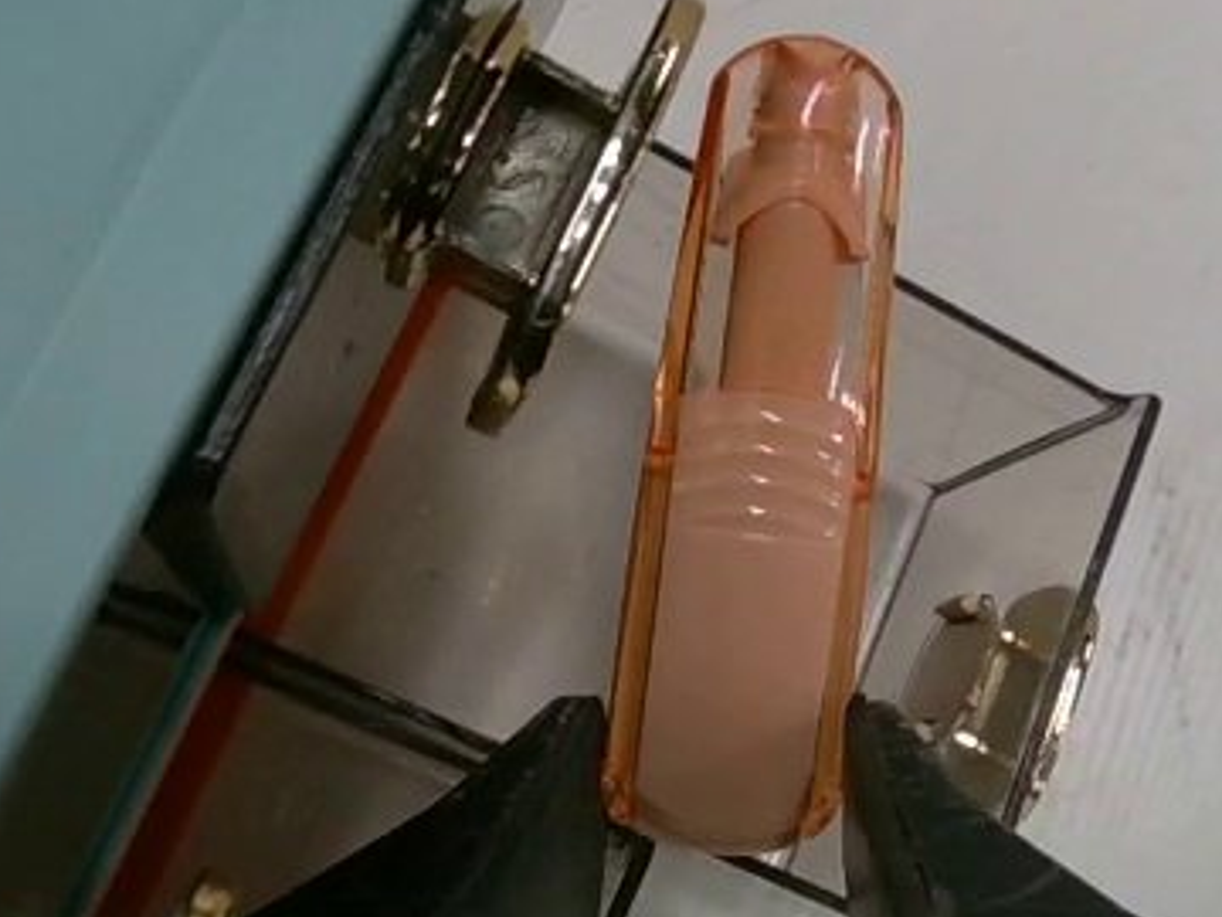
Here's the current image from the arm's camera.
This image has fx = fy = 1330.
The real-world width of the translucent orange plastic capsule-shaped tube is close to two centimetres.
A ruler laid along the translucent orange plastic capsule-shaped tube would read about eight centimetres.
